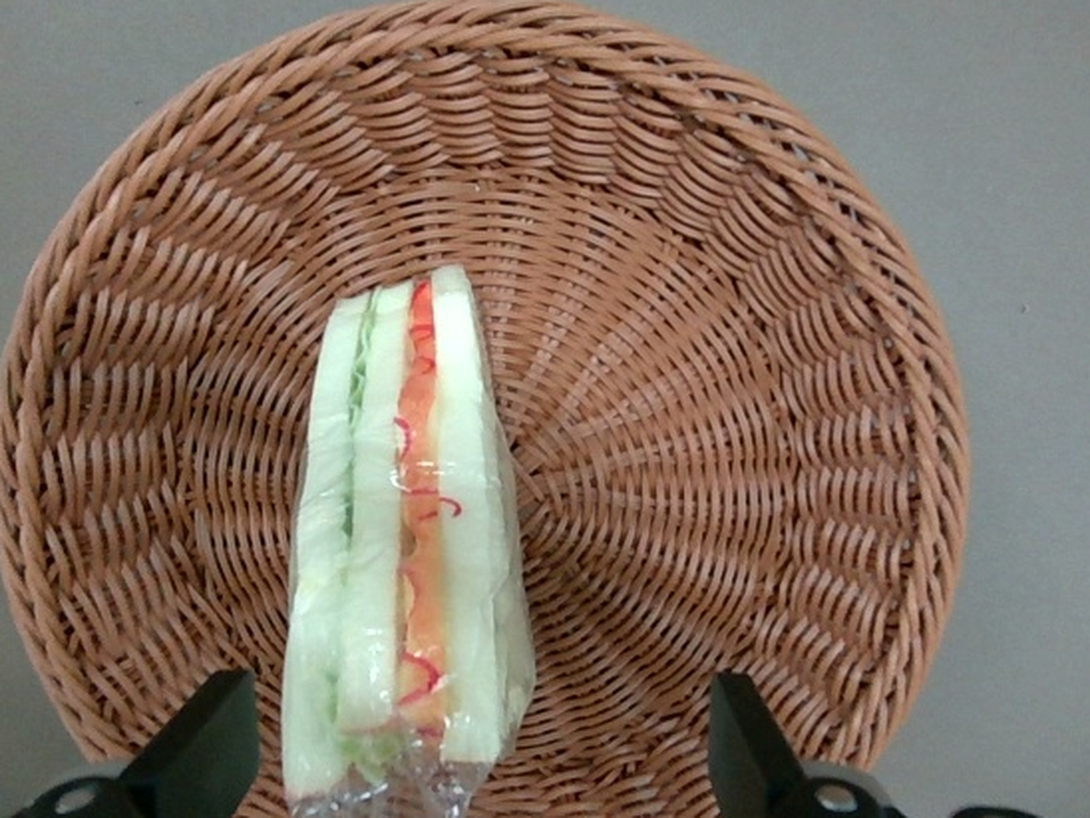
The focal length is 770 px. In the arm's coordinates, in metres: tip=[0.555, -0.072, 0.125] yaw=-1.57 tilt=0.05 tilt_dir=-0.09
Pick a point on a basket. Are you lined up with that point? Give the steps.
Basket: at (738, 349)
Spot straight below the gripper: (492, 666)
Error right in the picture ≈ 0.080 m
Error up in the picture ≈ 0.069 m
Picture right, in the arm's axes = (cos(yaw), sin(yaw)) = (cos(-1.57), sin(-1.57)) = (0.001, -1.000)
Picture up, in the arm's axes = (-sin(yaw), cos(yaw)) = (1.000, 0.001)
Move = error right × picture right + error up × picture up = 0.080 × (0.001, -1.000) + 0.069 × (1.000, 0.001) = (0.069, -0.080) m
Goal = tip + move = (0.555, -0.072) + (0.069, -0.080) = (0.624, -0.152) m
Length of the move = √(0.069² + (-0.080)²) = 0.106 m
Lined up (within 0.02 m)? 0.106 ≥ 0.02, so no
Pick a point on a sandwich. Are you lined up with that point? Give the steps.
Sandwich: at (400, 570)
Spot straight below the gripper: (492, 666)
Error right in the picture ≈ -0.022 m
Error up in the picture ≈ 0.018 m
Picture right, in the arm's axes = (cos(yaw), sin(yaw)) = (cos(-1.57), sin(-1.57)) = (0.001, -1.000)
Picture up, in the arm's axes = (-sin(yaw), cos(yaw)) = (1.000, 0.001)
Move = error right × picture right + error up × picture up = -0.022 × (0.001, -1.000) + 0.018 × (1.000, 0.001) = (0.018, 0.022) m
Goal = tip + move = (0.555, -0.072) + (0.018, 0.022) = (0.573, -0.050) m
Length of the move = √(0.018² + 0.022²) = 0.028 m
Lined up (within 0.02 m)? 0.028 ≥ 0.02, so no
